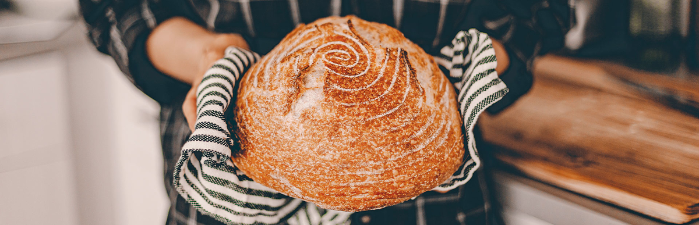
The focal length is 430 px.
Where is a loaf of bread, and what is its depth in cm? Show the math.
Pixel: (347, 117)
Edge pixels: (234, 108), (461, 127)
Size in the image = √((461 − 234)² + (127 − 108)²) = 228 px
True size ≈ 23.0 cm
Depth = focal length × true size ÷ size in the image = 430 × 23.0 ÷ 228 = 43.4 cm
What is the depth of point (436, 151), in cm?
44.2
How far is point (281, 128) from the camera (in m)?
0.43
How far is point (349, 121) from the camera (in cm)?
41.6
